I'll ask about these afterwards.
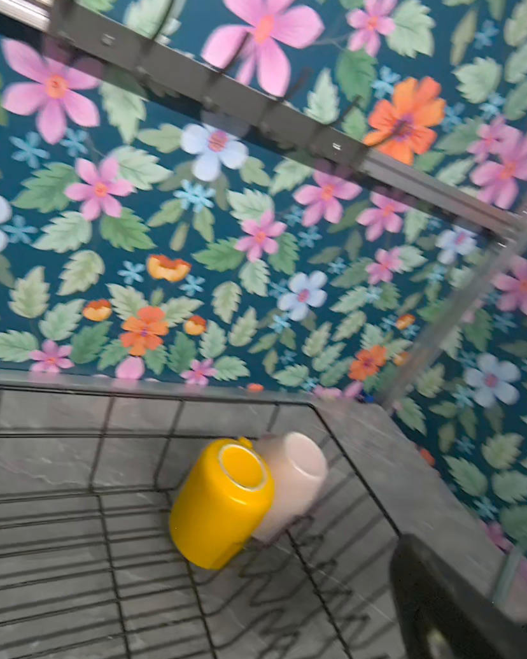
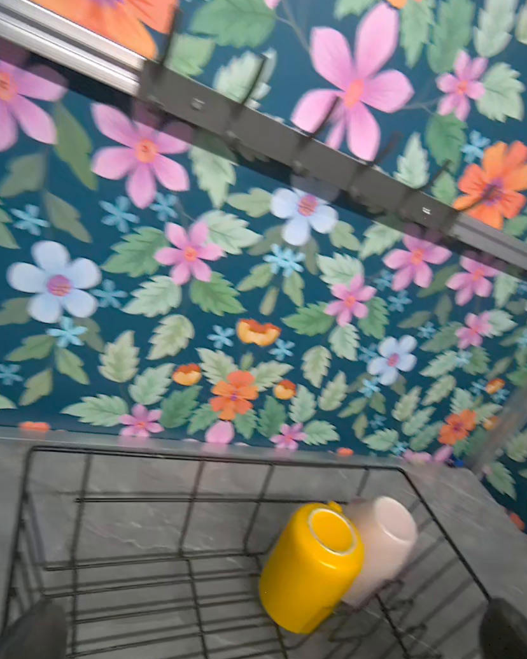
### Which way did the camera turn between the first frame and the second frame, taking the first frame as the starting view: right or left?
left

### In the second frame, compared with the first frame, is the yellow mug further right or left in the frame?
right

